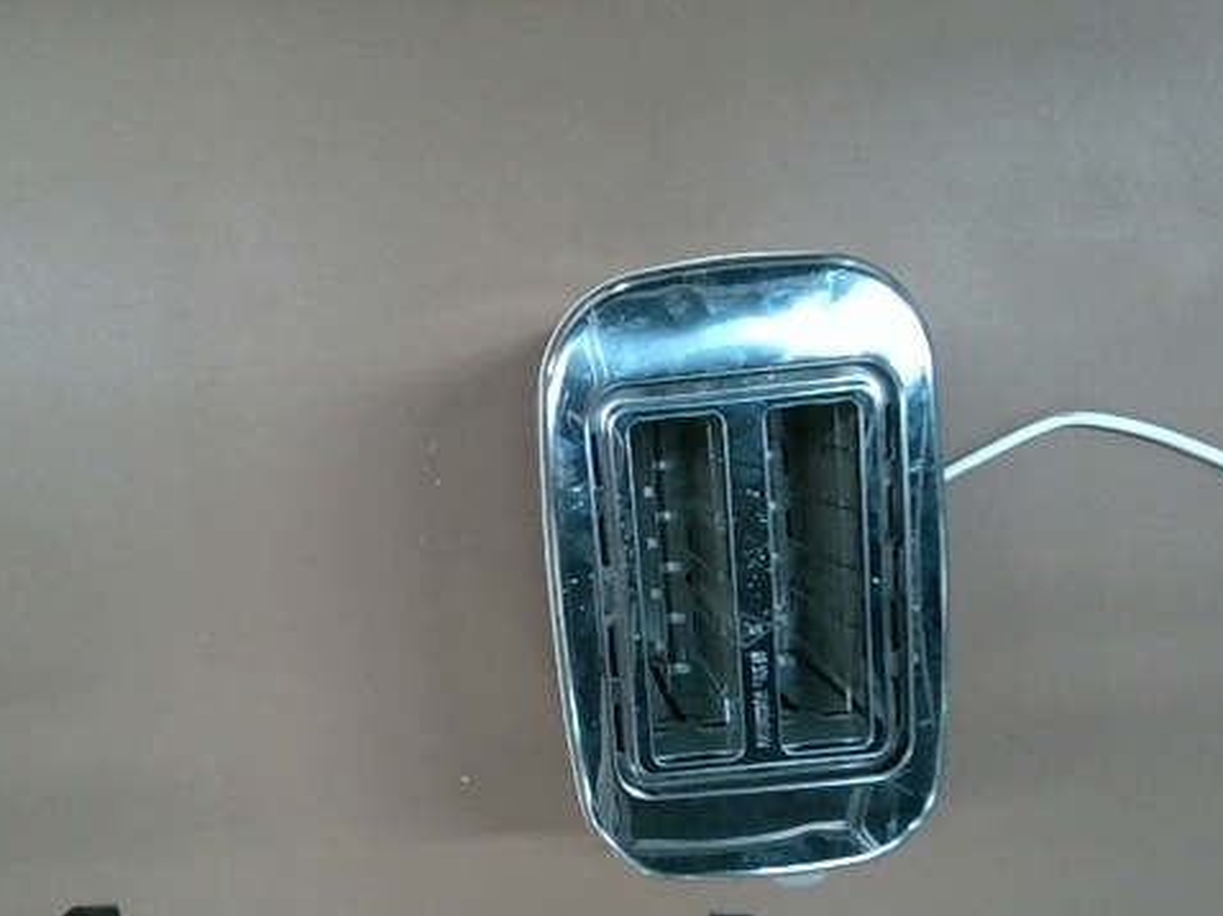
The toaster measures 0.15 m across.
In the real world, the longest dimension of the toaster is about 0.25 m.
